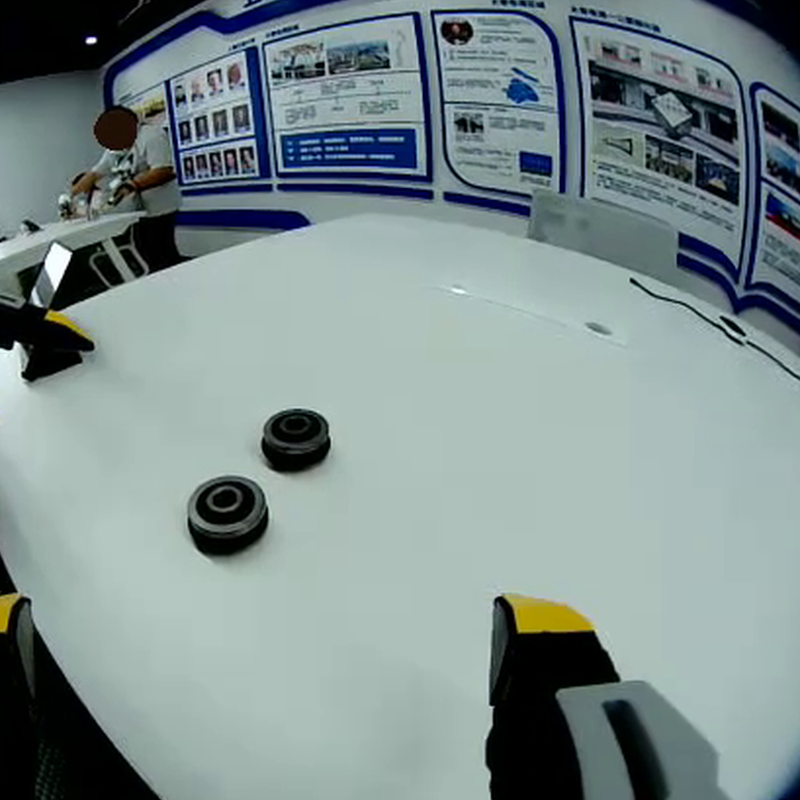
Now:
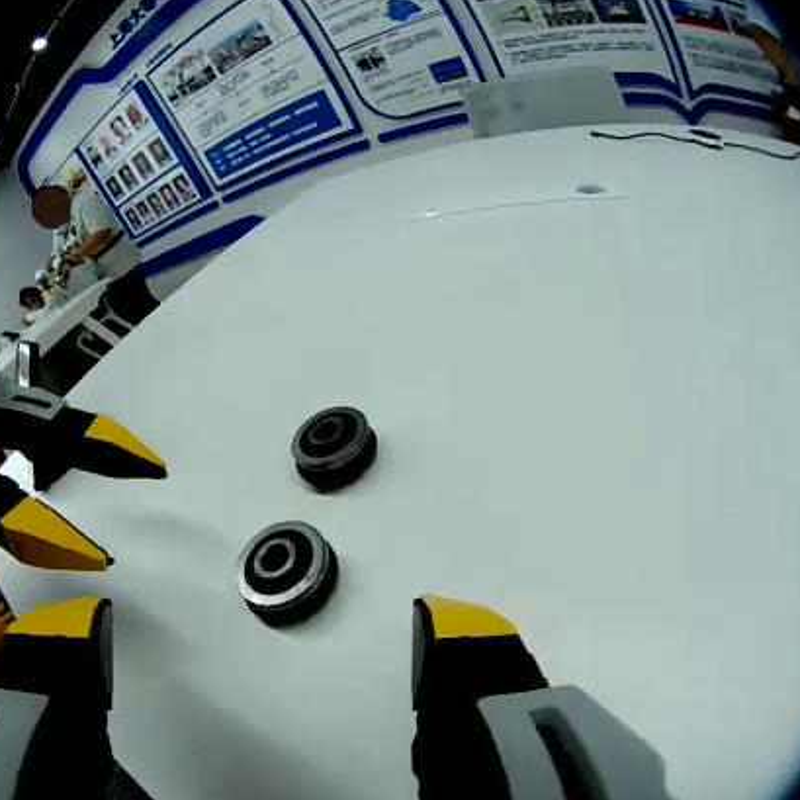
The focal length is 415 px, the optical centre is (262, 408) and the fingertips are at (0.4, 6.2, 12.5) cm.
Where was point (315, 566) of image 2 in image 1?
[252, 516]
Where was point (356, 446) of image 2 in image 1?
[315, 444]
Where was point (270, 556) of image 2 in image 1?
[222, 496]
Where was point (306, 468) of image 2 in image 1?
[269, 445]
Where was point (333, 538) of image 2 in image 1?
[270, 504]
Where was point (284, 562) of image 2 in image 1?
[231, 504]
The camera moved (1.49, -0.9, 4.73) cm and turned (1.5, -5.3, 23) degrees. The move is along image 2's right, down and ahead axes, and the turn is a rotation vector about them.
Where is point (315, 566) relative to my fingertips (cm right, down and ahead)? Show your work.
Match in image 1: (252, 516)
Lens distortion: too large to triangulate
Depth by eye ≈ 15.1 cm
Right of the camera ≈ 2.0 cm
Down from the camera ≈ 6.1 cm
From the fingertips = (right, down, depth) − fingertips = (2.0, 6.1, 15.1) − (0.4, 6.2, 12.5) = (1.6, -0.1, 2.6) cm
Between the fingers? no
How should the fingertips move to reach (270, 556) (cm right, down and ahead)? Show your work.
Match in image 1: (222, 496)
Lens distortion: too large to triangulate
Depth by eye ≈ 16.5 cm
Right of the camera ≈ 0.4 cm
Down from the camera ≈ 6.2 cm
From the fingertips = (right, down, depth) − fingertips = (0.4, 6.2, 16.5) − (0.4, 6.2, 12.5) = (0.0, 0.0, 4.0) cm
Between the fingers? no
